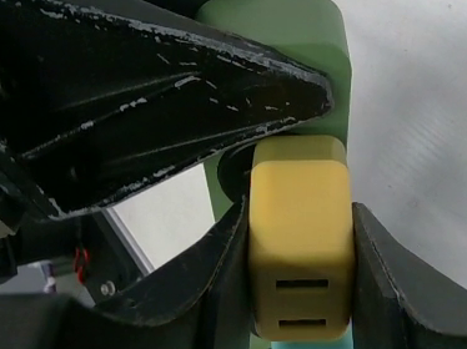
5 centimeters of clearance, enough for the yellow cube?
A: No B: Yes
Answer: B
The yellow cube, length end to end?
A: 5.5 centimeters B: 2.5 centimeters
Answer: A
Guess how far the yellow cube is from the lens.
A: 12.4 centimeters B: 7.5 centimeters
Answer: A
